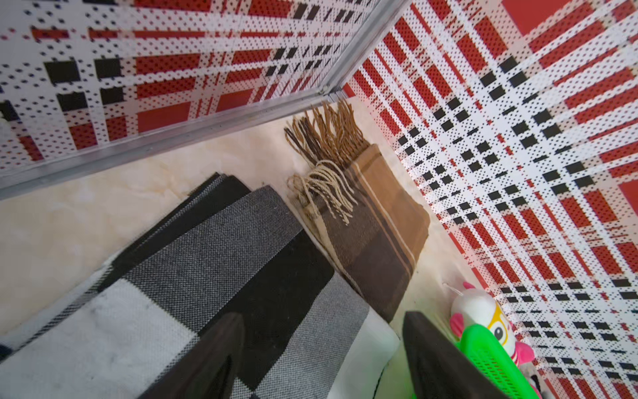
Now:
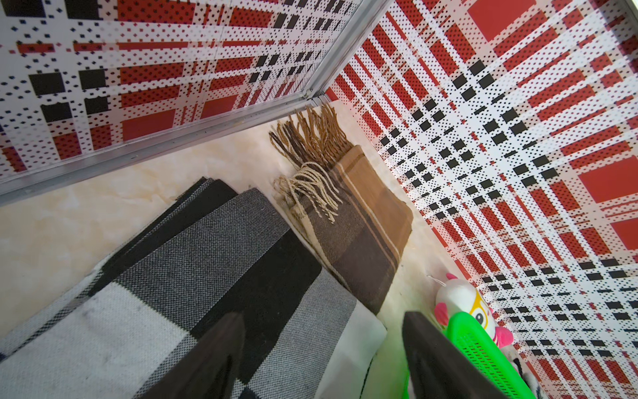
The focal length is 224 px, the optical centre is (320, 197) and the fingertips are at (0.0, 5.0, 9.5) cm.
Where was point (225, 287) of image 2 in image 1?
[235, 288]
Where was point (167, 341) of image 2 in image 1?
[175, 343]
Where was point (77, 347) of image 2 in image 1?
[83, 345]
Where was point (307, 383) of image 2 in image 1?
[316, 393]
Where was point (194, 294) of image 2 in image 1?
[204, 294]
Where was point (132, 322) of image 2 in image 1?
[139, 321]
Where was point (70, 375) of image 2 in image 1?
[76, 375]
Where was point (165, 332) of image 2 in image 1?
[173, 333]
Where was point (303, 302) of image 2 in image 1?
[314, 307]
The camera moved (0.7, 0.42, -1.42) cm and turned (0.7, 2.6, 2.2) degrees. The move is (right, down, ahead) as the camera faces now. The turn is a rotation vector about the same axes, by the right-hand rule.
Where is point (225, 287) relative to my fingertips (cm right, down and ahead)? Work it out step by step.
In image 1: (235, 288)
Lens distortion: small
Without the rotation = (235, 288) rotated by (-0.7, -2.6, -2.2) degrees = (226, 296)
Parallax in y = 296 - 287 = 9 px, too small to triangulate
Depth by eye ≈ 24.4 cm
Right of the camera ≈ -10.4 cm
Down from the camera ≈ 9.3 cm
Offset = (right, down, depth) - fingertips = (-10.4, 9.3, 24.4) - (0.0, 5.0, 9.5) = (-10.4, 4.3, 14.9) cm
Is that point where the fingertips would close? no
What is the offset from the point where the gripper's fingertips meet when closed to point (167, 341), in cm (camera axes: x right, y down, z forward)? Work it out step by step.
In image 1: (175, 343)
Lens distortion: small
Without the rotation = (175, 343) rotated by (-0.7, -2.6, -2.2) degrees = (165, 357)
Parallax in y = 357 - 341 = 16 px
Pixels from centre = 357 - 197 = 160 px
Depth = (focal length × move down - pixels from centre × move ahead) / parallax = (224 × 0.42 - 160 × (-1.42)) / 16 = (94.08 - (-227.2)) / 16 = 321.28 / 16 = 20.1 cm
Right of the camera ≈ -13.8 cm
Down from the camera ≈ 12.2 cm
Offset = (right, down, depth) - fingertips = (-13.8, 12.2, 20.1) - (0.0, 5.0, 9.5) = (-13.8, 7.2, 10.6) cm
Is that point where the fingertips would close? no
